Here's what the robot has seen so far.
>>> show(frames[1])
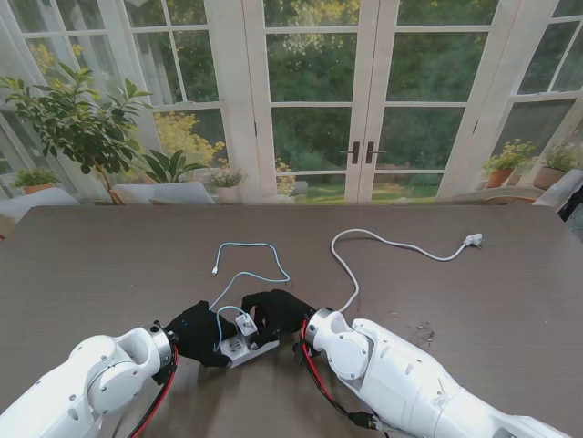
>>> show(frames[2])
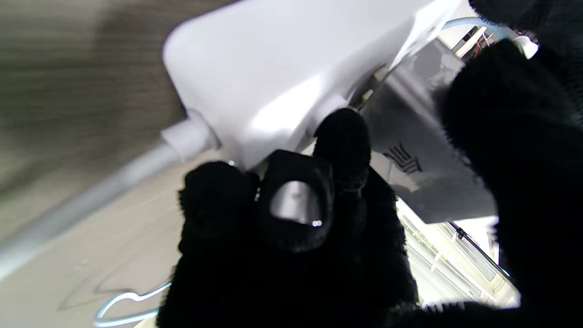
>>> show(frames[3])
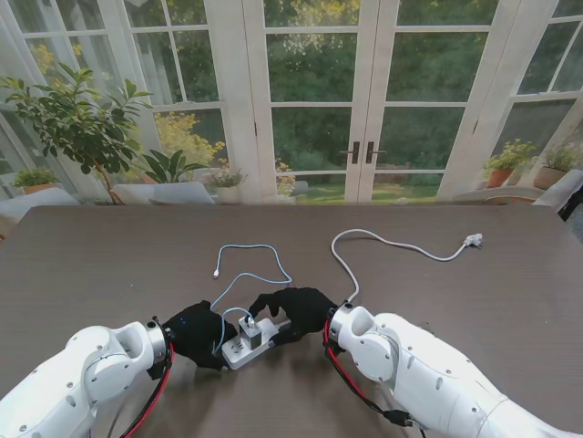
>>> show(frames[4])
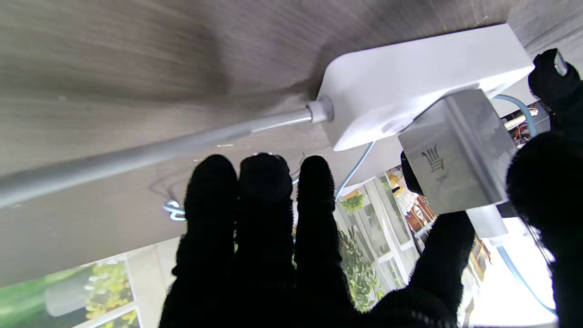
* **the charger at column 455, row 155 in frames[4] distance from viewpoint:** 120 millimeters
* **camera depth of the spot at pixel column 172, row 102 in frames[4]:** 94 millimeters
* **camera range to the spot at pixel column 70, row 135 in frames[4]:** 88 millimeters
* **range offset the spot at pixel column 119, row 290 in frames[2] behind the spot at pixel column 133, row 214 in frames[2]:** 65 millimeters
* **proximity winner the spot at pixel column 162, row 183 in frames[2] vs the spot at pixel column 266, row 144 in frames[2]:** the spot at pixel column 266, row 144 in frames[2]
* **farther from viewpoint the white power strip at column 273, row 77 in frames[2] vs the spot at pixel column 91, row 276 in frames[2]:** the spot at pixel column 91, row 276 in frames[2]
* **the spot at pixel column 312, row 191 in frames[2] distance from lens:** 64 millimeters
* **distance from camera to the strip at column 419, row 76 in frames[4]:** 112 millimeters
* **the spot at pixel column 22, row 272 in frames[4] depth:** 244 millimeters
